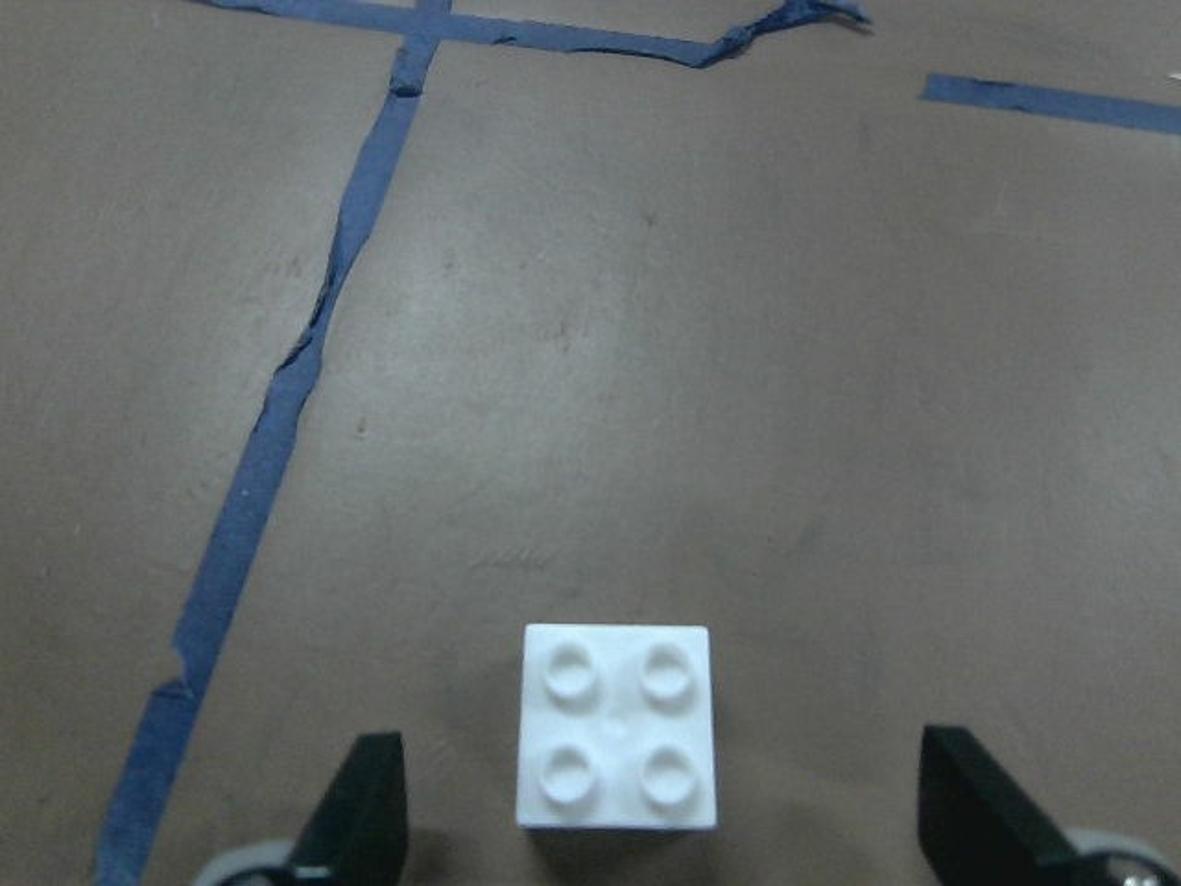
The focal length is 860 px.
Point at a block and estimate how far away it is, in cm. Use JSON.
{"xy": [617, 706], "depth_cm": 14.1}
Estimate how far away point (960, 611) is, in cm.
16.9
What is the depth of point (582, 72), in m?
0.230
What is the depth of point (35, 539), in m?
0.175
